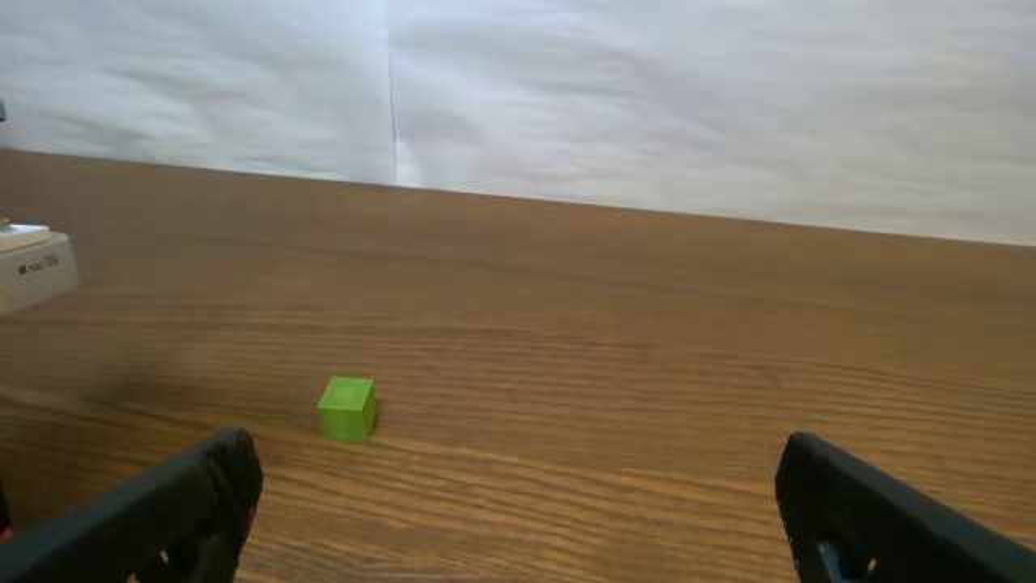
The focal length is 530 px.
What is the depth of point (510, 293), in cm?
46.4
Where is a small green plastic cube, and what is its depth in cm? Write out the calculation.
Location: (347, 407)
Edges: (347, 378), (347, 439)
Size in pixels = 439 - 378 = 61 px
Actual size ≈ 3.6 cm
Distance = focal length · actual size / size in pixels = 530 · 3.6 / 61 = 31.3 cm
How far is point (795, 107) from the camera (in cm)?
54.5
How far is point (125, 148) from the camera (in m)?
0.669
